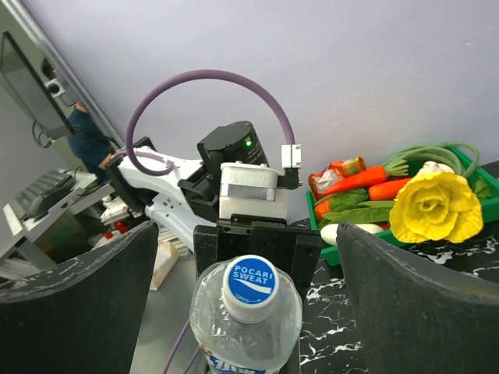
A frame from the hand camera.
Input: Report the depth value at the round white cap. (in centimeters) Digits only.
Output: 15.7
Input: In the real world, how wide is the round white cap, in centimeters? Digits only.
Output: 2.8
